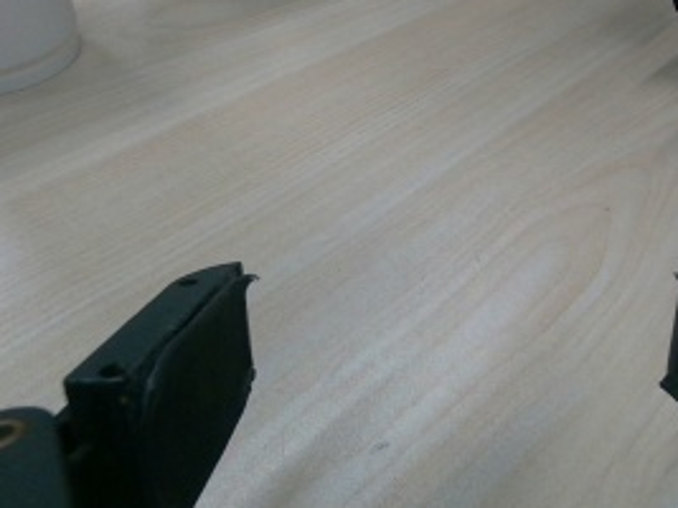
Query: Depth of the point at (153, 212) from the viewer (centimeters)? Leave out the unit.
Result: 17.5
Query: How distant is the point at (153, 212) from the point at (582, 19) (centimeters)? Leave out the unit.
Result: 21.7
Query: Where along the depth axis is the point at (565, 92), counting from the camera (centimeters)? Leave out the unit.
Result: 21.4
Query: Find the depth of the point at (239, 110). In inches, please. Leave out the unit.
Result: 8.2
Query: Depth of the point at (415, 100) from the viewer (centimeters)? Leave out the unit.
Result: 21.1
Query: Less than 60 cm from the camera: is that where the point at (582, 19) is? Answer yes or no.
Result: yes
